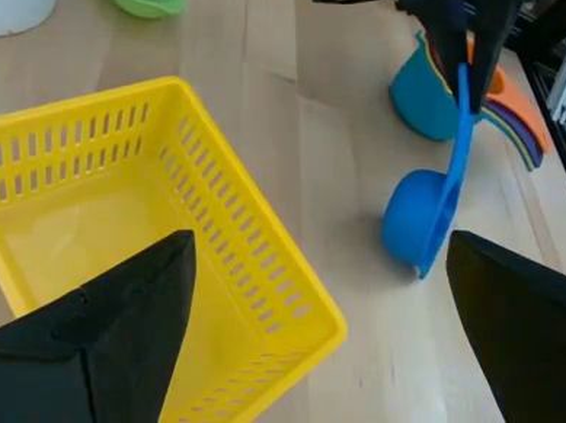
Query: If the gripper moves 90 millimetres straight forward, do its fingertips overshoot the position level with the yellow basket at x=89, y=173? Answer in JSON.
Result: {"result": false}
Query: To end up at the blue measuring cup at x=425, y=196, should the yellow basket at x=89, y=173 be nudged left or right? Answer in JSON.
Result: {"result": "right"}
